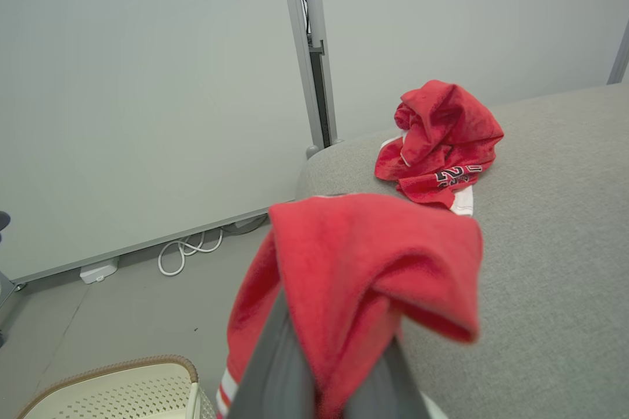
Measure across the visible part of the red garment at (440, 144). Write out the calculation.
True span ≈ 10.9 cm
Endpoints: (407, 132), (490, 164)
Apparent span = √((490 − 407)² + (164 − 132)²) = 89 px
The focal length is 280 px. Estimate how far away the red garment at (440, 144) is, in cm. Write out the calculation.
Depth = focal length × true span / apparent span = 280 × 10.9 / 89 = 34.3 cm
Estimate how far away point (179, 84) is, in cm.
63.1
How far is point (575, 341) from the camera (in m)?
0.19
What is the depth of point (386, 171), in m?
0.36
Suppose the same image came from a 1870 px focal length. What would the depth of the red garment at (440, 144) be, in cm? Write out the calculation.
Depth = focal length × true span / apparent span = 1870 × 10.9 / 89 = 229.0 cm
